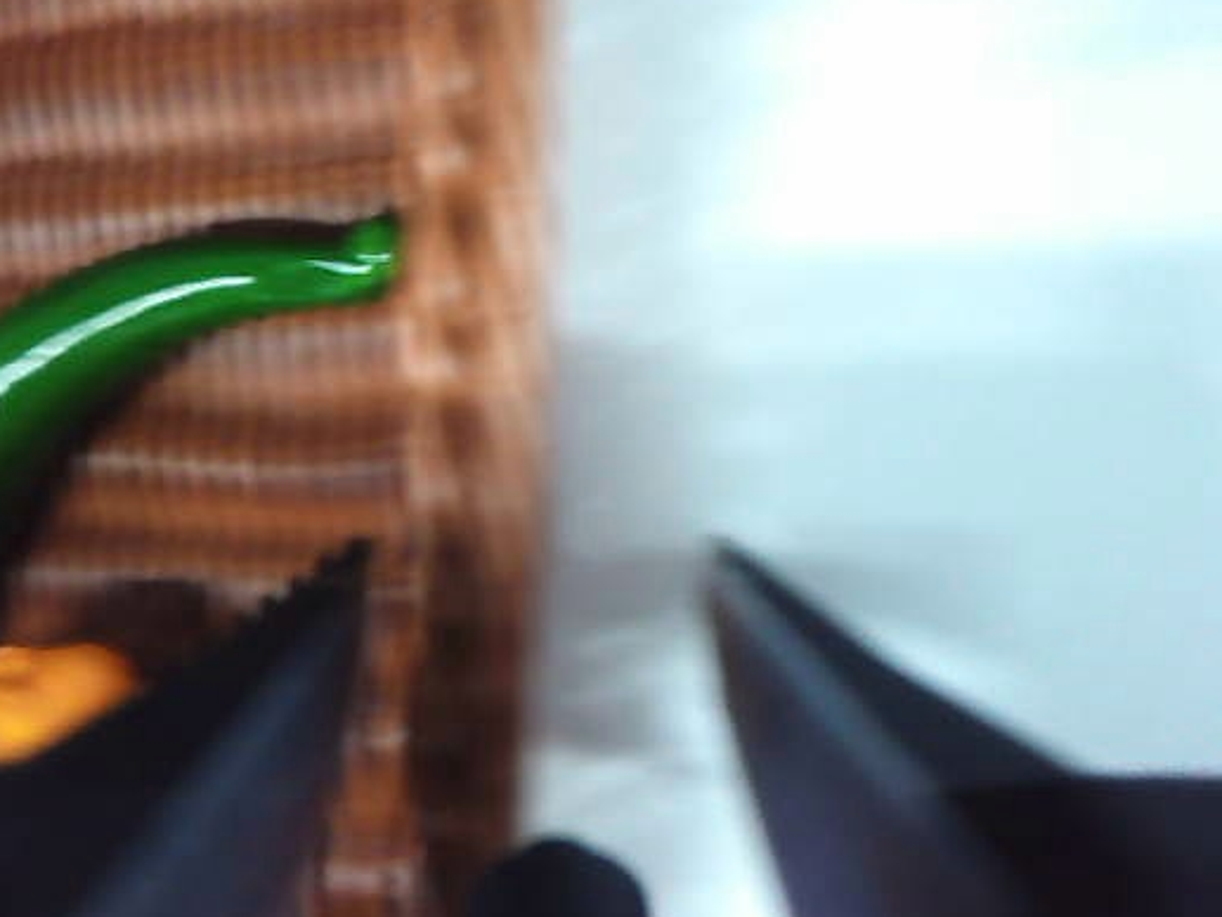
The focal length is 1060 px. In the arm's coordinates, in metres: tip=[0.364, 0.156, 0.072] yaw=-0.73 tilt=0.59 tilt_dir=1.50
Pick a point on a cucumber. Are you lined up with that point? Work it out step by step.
Cucumber: pixel (27, 414)
Spot straight below the gripper: (665, 574)
Offset right in the image ≈ -0.095 m
Offset up in the image ≈ 0.024 m
Image right, in the arm's axes = (cos(yaw), sin(yaw)) = (cos(-0.73), sin(-0.73)) = (0.745, -0.667)
Image up, in the arm's axes = (-sin(yaw), cos(yaw)) = (0.667, 0.745)
Move = offset right × image right + offset up × image up = -0.095 × (0.745, -0.667) + 0.024 × (0.667, 0.745) = (-0.055, 0.081) m
Target = tip + move = (0.364, 0.156) + (-0.055, 0.081) = (0.309, 0.237) m
Length of the move = √((-0.055)² + 0.081²) = 0.098 m
Lined up (within 0.02 m)? 0.098 ≥ 0.02, so no
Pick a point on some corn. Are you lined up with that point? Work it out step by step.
Corn: pixel (1, 705)
Spot straight below the gripper: (665, 574)
Offset right in the image ≈ -0.090 m
Offset up in the image ≈ -0.020 m
Image right, in the arm's axes = (cos(yaw), sin(yaw)) = (cos(-0.73), sin(-0.73)) = (0.745, -0.667)
Image up, in the arm's axes = (-sin(yaw), cos(yaw)) = (0.667, 0.745)
Move = offset right × image right + offset up × image up = -0.090 × (0.745, -0.667) + (-0.020) × (0.667, 0.745) = (-0.080, 0.045) m
Target = tip + move = (0.364, 0.156) + (-0.080, 0.045) = (0.284, 0.201) m
Length of the move = √((-0.080)² + 0.045²) = 0.092 m
Lined up (within 0.02 m)? 0.092 ≥ 0.02, so no
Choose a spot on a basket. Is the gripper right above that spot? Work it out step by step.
Basket: pixel (464, 270)
Spot straight below the gripper: (665, 574)
Offset right in the image ≈ -0.009 m
Offset up in the image ≈ 0.040 m
Image right, in the arm's axes = (cos(yaw), sin(yaw)) = (cos(-0.73), sin(-0.73)) = (0.745, -0.667)
Image up, in the arm's axes = (-sin(yaw), cos(yaw)) = (0.667, 0.745)
Move = offset right × image right + offset up × image up = -0.009 × (0.745, -0.667) + 0.040 × (0.667, 0.745) = (0.020, 0.036) m
Target = tip + move = (0.364, 0.156) + (0.020, 0.036) = (0.384, 0.192) m
Length of the move = √(0.020² + 0.036²) = 0.041 m
Lined up (within 0.02 m)? 0.041 ≥ 0.02, so no
